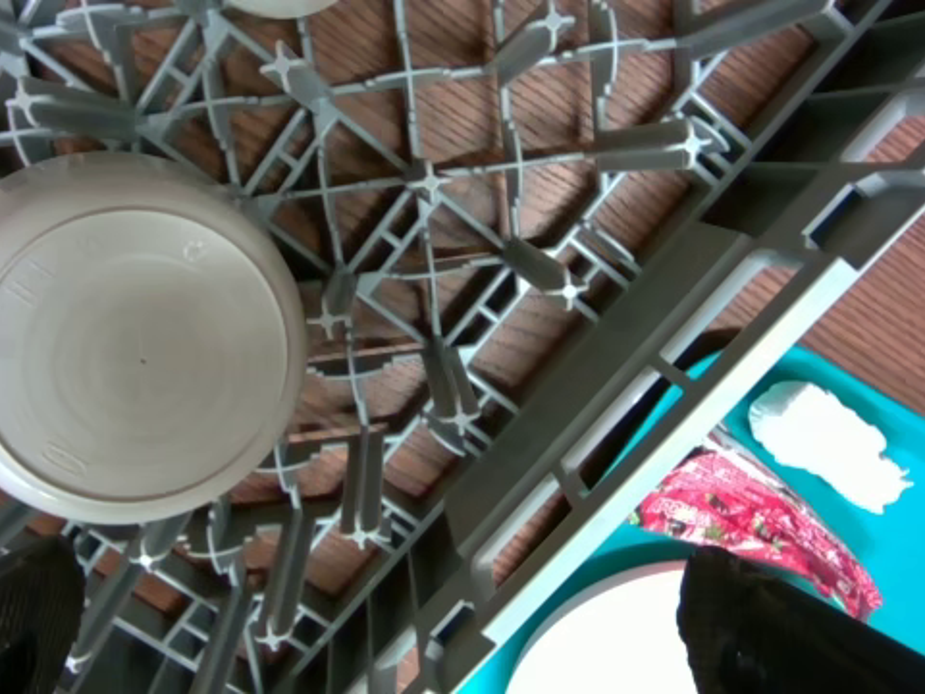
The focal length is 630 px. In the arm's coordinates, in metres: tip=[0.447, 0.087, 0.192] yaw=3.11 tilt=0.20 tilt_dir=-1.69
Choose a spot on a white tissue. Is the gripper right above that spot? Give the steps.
White tissue: at (819, 440)
Going straight down, the gripper lands at: (373, 317)
Gap right in the image ~ 0.196 m
Gap up in the image ~ -0.048 m
Image right, in the arm's axes = (cos(yaw), sin(yaw)) = (cos(3.11), sin(3.11)) = (-1.000, 0.032)
Image up, in the arm's axes = (-sin(yaw), cos(yaw)) = (-0.032, -1.000)
Move = gap right * image right + gap up * image up = 0.196 * (-1.000, 0.032) + (-0.048) * (-0.032, -1.000) = (-0.194, 0.054) m
New position = tip + move = (0.447, 0.087) + (-0.194, 0.054) = (0.253, 0.141) m
Distance to move = sqrt((-0.194)**2 + 0.054**2) = 0.201 m
Lined up (within 0.02 m)? 0.201 >= 0.02, so no
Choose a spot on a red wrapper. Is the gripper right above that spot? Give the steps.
Red wrapper: at (721, 504)
Going straight down, the gripper lands at: (373, 317)
Gap right in the image ~ 0.166 m
Gap up in the image ~ -0.086 m
Image right, in the arm's axes = (cos(yaw), sin(yaw)) = (cos(3.11), sin(3.11)) = (-1.000, 0.032)
Image up, in the arm's axes = (-sin(yaw), cos(yaw)) = (-0.032, -1.000)
Move = gap right * image right + gap up * image up = 0.166 * (-1.000, 0.032) + (-0.086) * (-0.032, -1.000) = (-0.163, 0.091) m
New position = tip + move = (0.447, 0.087) + (-0.163, 0.091) = (0.284, 0.178) m
Distance to move = sqrt((-0.163)**2 + 0.091**2) = 0.187 m
Lined up (within 0.02 m)? 0.187 >= 0.02, so no
